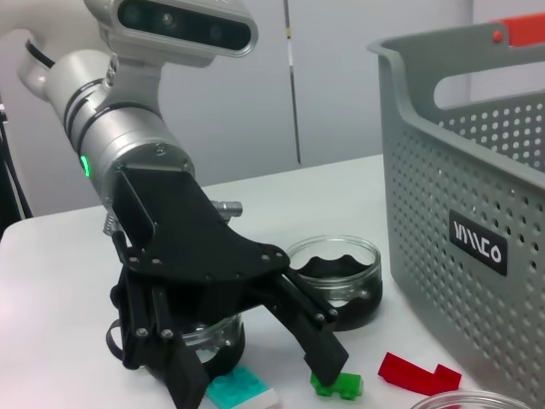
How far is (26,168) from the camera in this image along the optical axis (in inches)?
33.53

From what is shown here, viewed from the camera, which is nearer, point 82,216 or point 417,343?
point 417,343

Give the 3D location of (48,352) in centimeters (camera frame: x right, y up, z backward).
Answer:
(-17.3, -11.4, -46.6)

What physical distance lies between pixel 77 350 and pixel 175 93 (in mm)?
460

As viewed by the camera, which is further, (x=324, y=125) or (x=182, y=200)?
(x=324, y=125)

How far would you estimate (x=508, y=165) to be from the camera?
0.967ft

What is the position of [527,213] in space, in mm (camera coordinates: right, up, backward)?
(122, -5, -293)

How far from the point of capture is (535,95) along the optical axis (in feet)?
1.70

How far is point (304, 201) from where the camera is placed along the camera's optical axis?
2.233 feet

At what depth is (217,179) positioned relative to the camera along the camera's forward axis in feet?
2.95

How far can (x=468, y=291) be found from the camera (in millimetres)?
367

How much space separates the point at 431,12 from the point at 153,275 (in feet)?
2.32

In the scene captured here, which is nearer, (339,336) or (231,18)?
(231,18)

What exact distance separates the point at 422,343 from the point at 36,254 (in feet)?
1.33

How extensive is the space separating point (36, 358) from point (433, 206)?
0.31m

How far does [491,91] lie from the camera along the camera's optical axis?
849mm

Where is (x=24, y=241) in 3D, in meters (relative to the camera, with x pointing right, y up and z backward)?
(-0.270, -0.041, -0.657)

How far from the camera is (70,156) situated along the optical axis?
847mm

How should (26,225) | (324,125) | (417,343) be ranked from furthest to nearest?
(324,125) > (26,225) > (417,343)

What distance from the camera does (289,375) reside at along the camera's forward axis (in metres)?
0.41

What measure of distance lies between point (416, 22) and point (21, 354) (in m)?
0.68

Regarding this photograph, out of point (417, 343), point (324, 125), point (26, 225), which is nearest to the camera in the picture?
point (417, 343)

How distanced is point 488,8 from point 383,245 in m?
0.41
